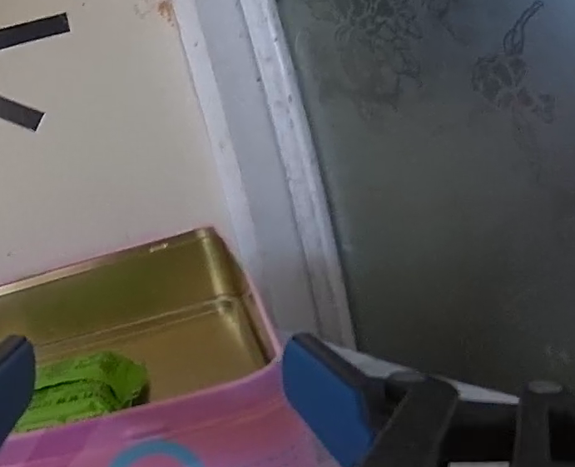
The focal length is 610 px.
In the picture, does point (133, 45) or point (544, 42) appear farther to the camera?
point (133, 45)

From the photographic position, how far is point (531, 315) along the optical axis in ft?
1.281

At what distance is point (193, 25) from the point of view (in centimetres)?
52.9

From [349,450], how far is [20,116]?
18.28 inches

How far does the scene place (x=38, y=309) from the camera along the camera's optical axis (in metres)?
0.440

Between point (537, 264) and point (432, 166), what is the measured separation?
10.3 centimetres

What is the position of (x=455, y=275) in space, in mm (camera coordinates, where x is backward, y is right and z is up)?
(-444, 124, -31)

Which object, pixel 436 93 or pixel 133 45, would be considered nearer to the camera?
pixel 436 93

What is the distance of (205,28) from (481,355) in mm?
355

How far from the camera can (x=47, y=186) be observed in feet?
1.630

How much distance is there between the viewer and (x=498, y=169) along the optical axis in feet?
1.243

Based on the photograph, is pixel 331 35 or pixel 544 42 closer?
pixel 544 42

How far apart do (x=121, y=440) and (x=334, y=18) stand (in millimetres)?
376

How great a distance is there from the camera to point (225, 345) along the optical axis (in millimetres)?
403

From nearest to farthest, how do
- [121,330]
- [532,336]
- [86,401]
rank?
1. [86,401]
2. [532,336]
3. [121,330]

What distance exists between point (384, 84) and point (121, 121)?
23.5 cm

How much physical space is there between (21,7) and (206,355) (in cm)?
33.6

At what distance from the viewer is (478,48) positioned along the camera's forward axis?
1.176 feet

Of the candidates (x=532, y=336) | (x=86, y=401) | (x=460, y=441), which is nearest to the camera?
(x=460, y=441)

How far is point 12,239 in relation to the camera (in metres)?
0.483

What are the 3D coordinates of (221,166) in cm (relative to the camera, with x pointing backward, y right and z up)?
(-56.7, -6.0, 6.1)

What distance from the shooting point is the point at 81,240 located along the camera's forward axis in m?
0.515

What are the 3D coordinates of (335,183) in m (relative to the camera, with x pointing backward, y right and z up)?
(-0.530, 0.042, 0.042)
